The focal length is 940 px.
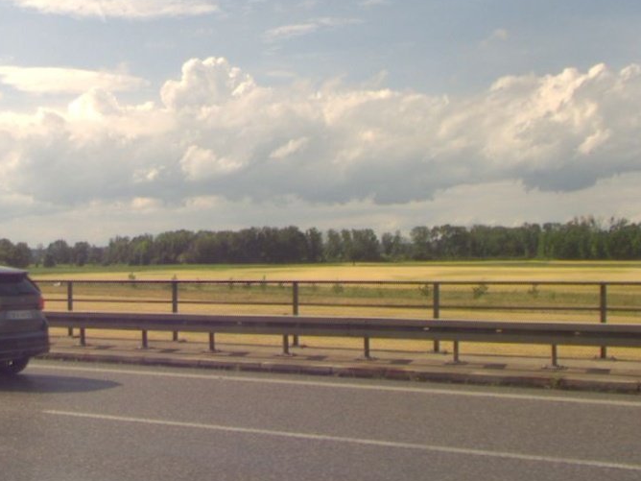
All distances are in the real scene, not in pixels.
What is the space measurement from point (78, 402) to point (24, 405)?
69 centimetres

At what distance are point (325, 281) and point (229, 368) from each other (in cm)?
236

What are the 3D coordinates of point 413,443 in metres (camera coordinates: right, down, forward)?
(0.76, 1.69, 8.48)

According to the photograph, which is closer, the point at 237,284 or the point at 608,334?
the point at 608,334

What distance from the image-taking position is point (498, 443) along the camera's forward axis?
341 inches

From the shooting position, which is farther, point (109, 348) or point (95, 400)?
point (109, 348)

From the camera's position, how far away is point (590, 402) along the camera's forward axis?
37.9ft

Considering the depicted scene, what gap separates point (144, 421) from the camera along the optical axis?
9224mm

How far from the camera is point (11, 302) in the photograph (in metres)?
11.5

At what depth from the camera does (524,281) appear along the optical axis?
1505 centimetres

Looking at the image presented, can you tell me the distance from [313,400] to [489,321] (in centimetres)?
477

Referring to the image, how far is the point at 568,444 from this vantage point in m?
8.68

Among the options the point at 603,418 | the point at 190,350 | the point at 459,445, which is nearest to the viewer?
the point at 459,445

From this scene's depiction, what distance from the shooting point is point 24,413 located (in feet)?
31.1

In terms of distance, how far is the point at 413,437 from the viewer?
879 centimetres

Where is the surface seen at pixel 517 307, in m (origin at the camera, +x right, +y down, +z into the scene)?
(2.85, 0.99, 15.07)

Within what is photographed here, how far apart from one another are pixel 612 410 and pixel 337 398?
9.51ft

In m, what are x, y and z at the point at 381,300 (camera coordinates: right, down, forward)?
(0.91, 0.94, 15.72)

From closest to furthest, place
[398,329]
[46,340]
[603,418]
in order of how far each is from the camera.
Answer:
[603,418] → [46,340] → [398,329]

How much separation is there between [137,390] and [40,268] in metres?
2.23

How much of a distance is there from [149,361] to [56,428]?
21.4ft

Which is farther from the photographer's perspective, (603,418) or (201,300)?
(201,300)

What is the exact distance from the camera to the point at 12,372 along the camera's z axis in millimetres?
13080
